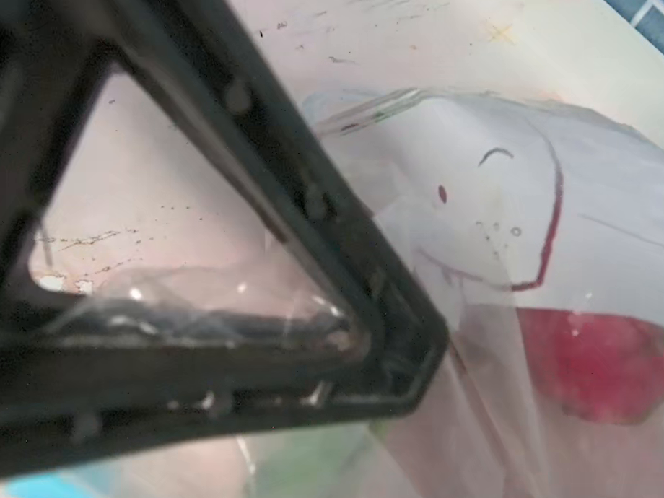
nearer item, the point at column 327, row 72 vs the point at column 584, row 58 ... point at column 327, row 72
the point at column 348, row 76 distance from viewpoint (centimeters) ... 32.7
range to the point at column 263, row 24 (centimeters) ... 33.2
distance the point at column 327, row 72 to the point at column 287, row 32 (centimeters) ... 3.9
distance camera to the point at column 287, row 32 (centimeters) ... 33.3
